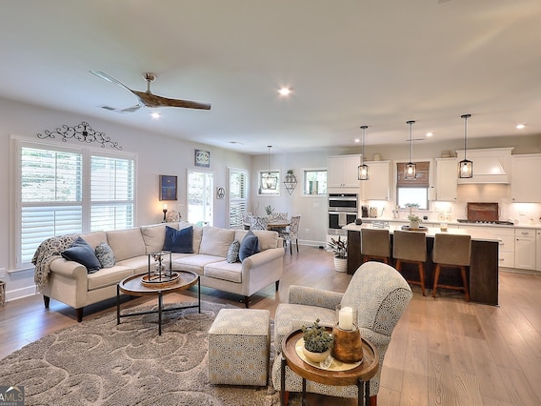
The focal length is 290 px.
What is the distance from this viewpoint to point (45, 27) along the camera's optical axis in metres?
2.21

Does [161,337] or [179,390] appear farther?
[161,337]

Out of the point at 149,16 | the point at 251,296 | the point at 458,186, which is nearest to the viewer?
the point at 149,16

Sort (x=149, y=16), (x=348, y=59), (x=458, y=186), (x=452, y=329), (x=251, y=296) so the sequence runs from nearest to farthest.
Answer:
(x=149, y=16) < (x=348, y=59) < (x=452, y=329) < (x=251, y=296) < (x=458, y=186)

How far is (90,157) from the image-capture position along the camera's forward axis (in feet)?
15.9

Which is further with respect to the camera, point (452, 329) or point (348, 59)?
point (452, 329)

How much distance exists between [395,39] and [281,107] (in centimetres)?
200

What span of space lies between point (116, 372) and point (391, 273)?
7.82 ft

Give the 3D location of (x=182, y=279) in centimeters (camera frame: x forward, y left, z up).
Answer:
(345, 106, -92)

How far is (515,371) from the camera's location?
2.50 meters

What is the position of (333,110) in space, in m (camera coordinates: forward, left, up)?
(4.28, -0.94, 1.39)

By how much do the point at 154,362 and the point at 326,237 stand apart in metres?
5.91

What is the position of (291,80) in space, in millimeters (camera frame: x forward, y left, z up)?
(3177, -237, 1356)

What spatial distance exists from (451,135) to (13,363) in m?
7.40

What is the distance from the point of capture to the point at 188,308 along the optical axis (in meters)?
3.68

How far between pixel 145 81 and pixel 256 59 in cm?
136

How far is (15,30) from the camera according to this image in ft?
7.38

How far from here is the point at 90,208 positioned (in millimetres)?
4854

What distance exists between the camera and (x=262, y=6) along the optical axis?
6.38ft

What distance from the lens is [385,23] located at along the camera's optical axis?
212cm

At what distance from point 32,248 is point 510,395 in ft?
18.7

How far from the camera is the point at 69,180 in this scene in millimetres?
4560

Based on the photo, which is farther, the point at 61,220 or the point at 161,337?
the point at 61,220
